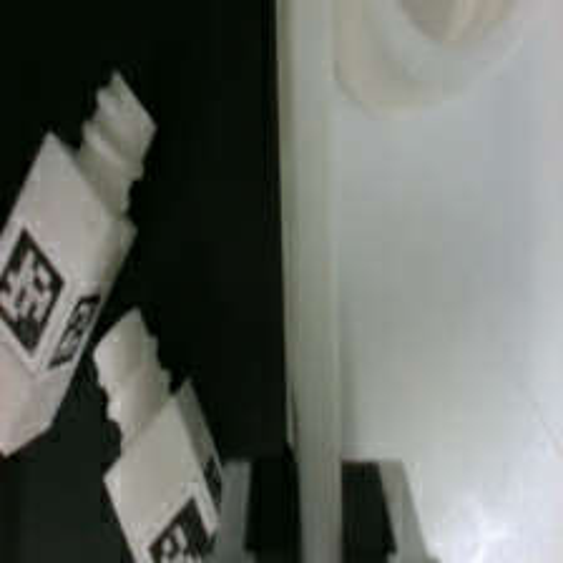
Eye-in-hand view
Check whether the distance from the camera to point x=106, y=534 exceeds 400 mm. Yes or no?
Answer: No
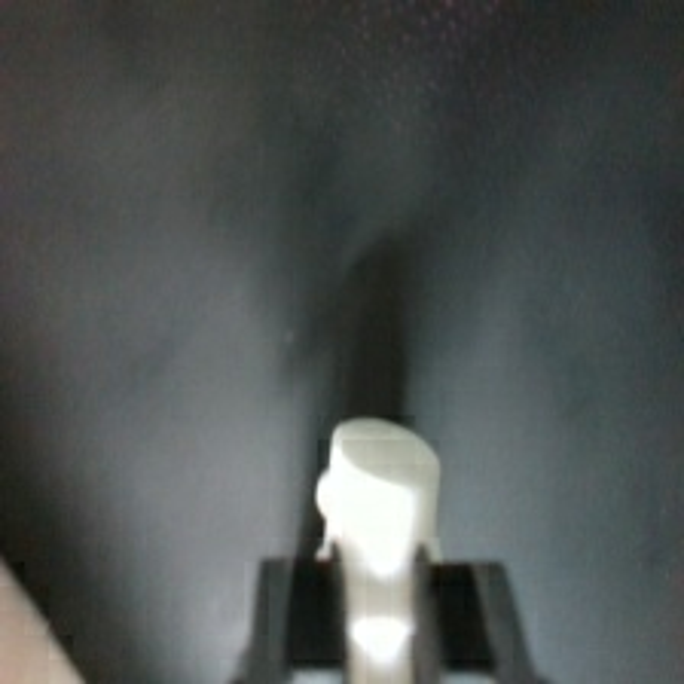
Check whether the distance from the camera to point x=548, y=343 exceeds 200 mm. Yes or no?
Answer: No
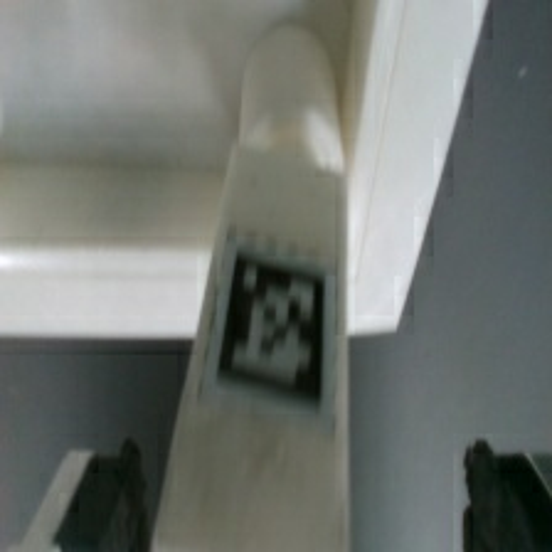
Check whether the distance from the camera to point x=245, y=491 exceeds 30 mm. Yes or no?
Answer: Yes
